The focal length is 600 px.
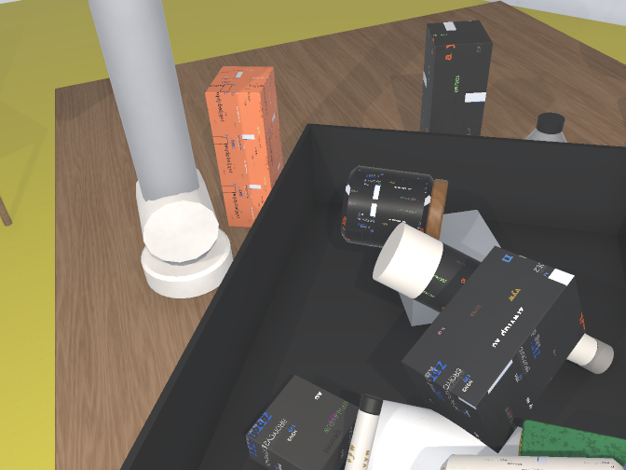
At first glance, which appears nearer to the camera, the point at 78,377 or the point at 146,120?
the point at 146,120

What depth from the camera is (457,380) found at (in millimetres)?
421

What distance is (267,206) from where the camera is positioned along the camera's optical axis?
2.085ft

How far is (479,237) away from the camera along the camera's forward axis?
0.684 m

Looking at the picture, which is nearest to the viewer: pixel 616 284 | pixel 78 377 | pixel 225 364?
pixel 225 364

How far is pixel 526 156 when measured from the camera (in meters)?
0.715

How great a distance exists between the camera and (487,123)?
3.219 ft

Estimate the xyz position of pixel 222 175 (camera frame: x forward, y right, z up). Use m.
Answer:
(0.756, -0.115, 0.075)

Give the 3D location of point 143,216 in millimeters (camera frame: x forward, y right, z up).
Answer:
(643, -183, 20)

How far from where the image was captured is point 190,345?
491 mm

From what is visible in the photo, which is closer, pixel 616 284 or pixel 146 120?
pixel 146 120

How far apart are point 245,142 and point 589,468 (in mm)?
502

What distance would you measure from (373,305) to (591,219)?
0.968 feet

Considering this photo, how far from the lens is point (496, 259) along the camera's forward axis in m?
0.474

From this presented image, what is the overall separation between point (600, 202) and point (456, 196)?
16.3 centimetres

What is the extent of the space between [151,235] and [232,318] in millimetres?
145

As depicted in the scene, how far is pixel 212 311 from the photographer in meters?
0.521
